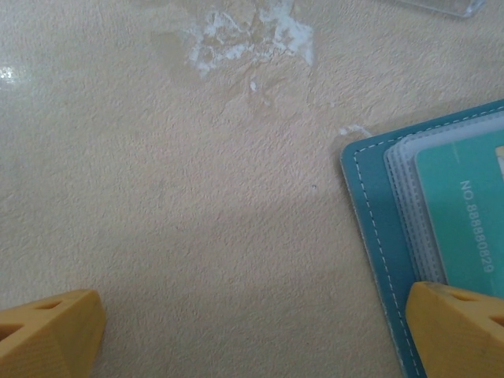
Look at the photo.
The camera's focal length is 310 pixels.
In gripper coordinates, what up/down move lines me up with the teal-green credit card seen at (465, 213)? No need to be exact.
It's 1 inch up in the gripper's frame.
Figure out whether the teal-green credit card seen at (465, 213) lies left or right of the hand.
Right, no doubt.
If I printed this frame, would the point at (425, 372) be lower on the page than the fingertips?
Yes.
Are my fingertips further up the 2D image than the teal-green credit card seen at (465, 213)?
No.
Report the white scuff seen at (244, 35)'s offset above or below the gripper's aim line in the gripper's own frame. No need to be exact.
It's 3 inches up.
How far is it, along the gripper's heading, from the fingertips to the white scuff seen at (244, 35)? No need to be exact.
Looks like 2 inches.
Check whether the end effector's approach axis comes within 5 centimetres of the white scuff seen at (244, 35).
no
